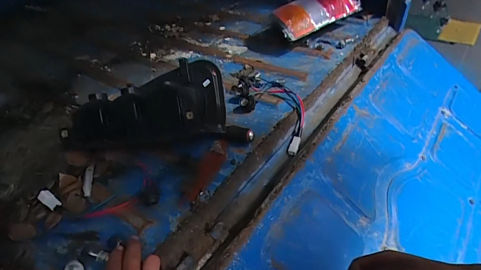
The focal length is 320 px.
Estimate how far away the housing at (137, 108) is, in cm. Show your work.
Edge pixels: (59, 131), (226, 107)
Physical size ≈ 34.3 cm
Apparent size = √((226 - 59)² + (131 - 107)²) = 169 px
Distance = focal length × physical size / apparent size = 320 × 34.3 / 169 = 64.9 cm
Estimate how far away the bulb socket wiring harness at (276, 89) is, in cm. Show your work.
Edge pixels: (236, 73), (301, 134)
Physical size ≈ 20.5 cm
Apparent size = √((301 - 236)² + (134 - 73)²) = 89 px
Distance = focal length × physical size / apparent size = 320 × 20.5 / 89 = 73.7 cm
